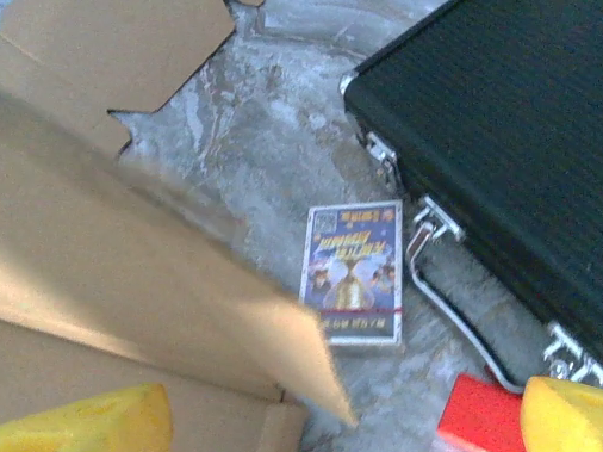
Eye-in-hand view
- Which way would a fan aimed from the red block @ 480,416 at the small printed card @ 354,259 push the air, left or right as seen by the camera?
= left
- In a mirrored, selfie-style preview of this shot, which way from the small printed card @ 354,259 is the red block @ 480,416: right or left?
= left
